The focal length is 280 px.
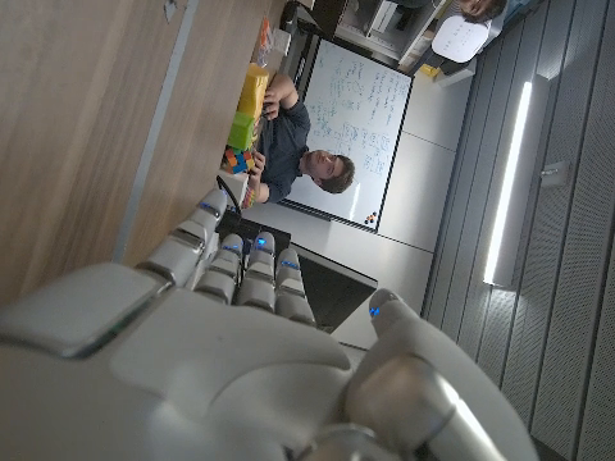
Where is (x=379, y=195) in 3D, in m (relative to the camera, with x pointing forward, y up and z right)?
(2.056, 0.235, 0.528)

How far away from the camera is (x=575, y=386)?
3.807ft

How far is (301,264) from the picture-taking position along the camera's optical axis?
2.580 ft

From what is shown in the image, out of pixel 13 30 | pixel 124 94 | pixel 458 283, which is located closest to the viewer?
pixel 13 30

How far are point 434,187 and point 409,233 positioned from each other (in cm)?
43.3

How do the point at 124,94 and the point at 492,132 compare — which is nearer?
the point at 124,94

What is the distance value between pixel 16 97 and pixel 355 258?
2215 mm

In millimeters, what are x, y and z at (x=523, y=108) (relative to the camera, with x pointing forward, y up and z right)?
(1719, 686, 1314)

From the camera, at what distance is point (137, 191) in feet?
0.805

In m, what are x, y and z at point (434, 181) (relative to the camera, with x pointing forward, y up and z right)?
(2.393, 0.384, 1.082)

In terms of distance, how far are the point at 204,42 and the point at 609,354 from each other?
1643 mm

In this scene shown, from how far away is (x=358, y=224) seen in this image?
2.020 m

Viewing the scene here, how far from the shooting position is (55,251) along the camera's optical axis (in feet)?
0.555

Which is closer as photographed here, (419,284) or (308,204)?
(308,204)

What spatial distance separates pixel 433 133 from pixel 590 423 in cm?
197.8

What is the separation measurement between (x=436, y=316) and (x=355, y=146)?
1.329 meters

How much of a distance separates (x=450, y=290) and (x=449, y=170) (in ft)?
3.153

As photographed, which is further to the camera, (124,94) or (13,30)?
(124,94)

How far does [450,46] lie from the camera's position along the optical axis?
6.205ft

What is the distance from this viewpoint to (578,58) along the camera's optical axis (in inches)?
63.40

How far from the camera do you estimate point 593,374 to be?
1114 millimetres

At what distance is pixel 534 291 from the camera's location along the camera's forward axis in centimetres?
144.7

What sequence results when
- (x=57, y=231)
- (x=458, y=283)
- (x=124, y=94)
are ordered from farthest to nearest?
1. (x=458, y=283)
2. (x=124, y=94)
3. (x=57, y=231)
